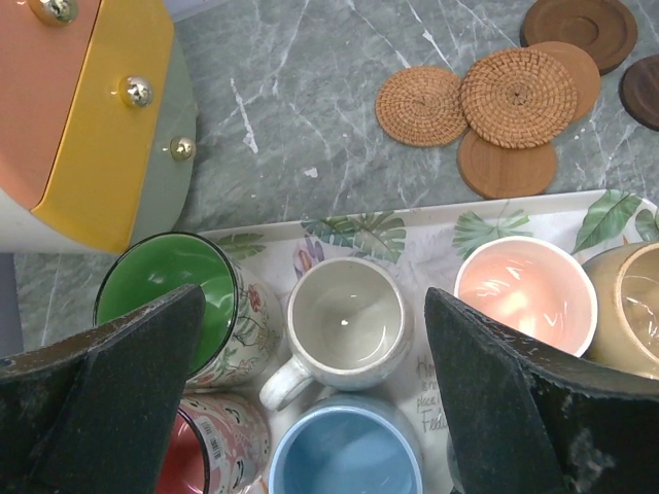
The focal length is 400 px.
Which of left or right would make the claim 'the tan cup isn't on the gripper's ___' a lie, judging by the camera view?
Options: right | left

right

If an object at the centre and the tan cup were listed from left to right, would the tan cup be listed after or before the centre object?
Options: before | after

after

